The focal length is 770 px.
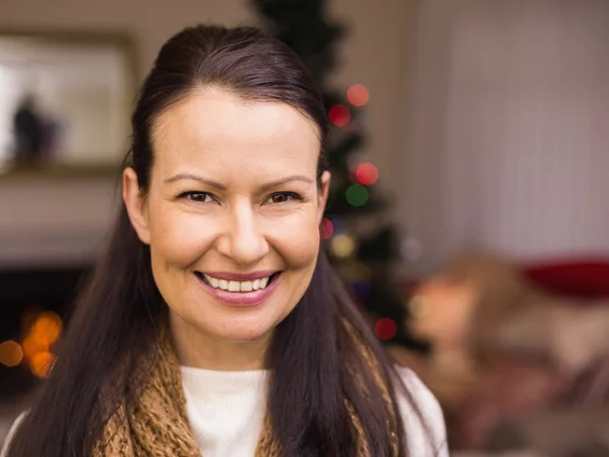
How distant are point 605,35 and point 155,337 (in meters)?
4.16

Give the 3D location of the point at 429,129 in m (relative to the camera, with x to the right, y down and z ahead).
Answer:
(0.76, -0.60, 4.67)

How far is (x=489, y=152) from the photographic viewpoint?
181 inches

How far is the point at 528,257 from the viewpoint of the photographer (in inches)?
182

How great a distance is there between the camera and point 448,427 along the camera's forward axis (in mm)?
3328

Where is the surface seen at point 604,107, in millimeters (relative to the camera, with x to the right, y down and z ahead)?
(1752, -709, 4496)

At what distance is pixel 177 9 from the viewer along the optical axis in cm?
431

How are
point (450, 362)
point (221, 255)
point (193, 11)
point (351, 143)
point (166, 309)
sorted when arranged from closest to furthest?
point (221, 255)
point (166, 309)
point (351, 143)
point (450, 362)
point (193, 11)

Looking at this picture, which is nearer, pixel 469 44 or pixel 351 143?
pixel 351 143

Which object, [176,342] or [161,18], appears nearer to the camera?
[176,342]

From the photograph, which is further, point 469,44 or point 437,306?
point 469,44

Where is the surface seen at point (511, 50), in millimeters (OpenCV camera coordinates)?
(1214, -1046, 4508)

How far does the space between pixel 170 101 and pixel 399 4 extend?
4.09 metres

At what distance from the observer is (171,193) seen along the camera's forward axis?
864mm

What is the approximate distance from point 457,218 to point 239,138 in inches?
157

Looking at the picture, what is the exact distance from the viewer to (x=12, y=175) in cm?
404

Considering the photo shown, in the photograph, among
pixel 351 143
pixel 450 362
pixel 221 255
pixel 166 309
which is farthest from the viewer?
pixel 450 362

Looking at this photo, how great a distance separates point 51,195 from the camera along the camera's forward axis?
4.17 m

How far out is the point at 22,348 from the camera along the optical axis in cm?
407

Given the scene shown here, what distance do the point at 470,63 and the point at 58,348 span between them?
12.8 feet

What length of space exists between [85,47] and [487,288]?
2452mm

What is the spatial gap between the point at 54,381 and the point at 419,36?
3.99 metres

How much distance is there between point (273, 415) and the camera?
0.96m
